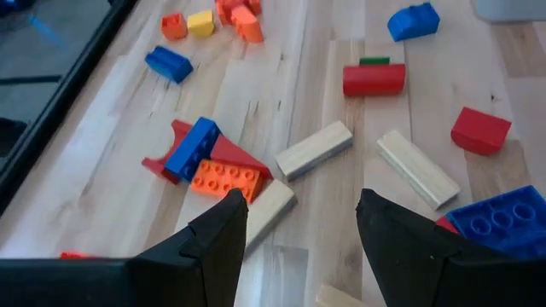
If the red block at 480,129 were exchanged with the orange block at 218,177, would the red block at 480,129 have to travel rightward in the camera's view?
No
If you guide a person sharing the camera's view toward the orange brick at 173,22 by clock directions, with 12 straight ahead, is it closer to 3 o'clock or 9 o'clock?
9 o'clock
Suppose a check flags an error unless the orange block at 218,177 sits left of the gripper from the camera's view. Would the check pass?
Yes
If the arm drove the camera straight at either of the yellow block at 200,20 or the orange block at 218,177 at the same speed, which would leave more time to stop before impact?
The yellow block
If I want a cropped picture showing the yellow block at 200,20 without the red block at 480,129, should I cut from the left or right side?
Right
